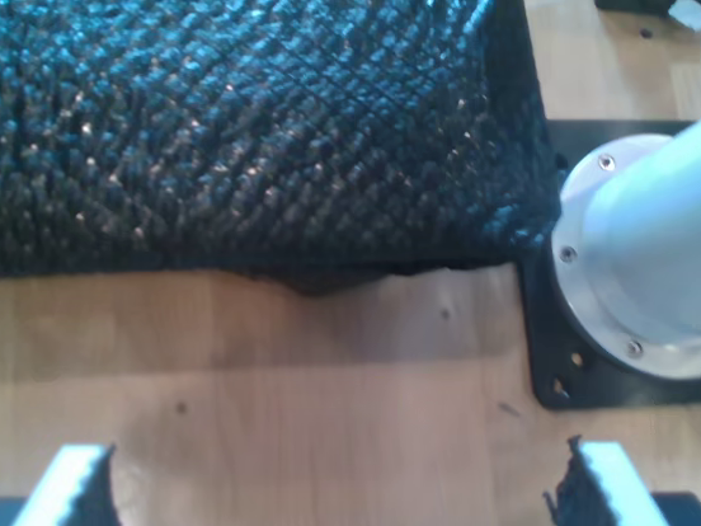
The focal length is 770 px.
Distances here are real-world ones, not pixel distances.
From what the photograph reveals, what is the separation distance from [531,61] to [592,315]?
0.415 feet

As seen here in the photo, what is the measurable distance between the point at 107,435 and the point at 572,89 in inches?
11.50

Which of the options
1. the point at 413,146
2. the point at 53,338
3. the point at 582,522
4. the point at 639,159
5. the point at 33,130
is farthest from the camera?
the point at 639,159

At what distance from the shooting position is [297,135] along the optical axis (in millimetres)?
279

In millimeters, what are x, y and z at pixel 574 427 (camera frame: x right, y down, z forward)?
(109, 80, 379)

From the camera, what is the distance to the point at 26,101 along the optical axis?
0.267 metres

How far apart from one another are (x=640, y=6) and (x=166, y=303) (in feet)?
0.982

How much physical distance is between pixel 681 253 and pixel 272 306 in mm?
179

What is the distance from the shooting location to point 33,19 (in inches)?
10.83

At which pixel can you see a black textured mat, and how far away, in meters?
(229,113), 0.277 meters

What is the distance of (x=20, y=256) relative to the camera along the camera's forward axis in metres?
0.262

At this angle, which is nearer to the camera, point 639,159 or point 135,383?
point 135,383

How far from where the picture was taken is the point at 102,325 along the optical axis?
0.352 meters

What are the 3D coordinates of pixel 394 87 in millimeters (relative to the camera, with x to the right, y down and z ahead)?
(16, -66, 291)

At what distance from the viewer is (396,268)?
30.2 centimetres

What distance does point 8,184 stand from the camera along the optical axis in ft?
0.852

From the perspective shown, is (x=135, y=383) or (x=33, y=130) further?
(x=135, y=383)

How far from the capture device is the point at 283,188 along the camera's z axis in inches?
10.84
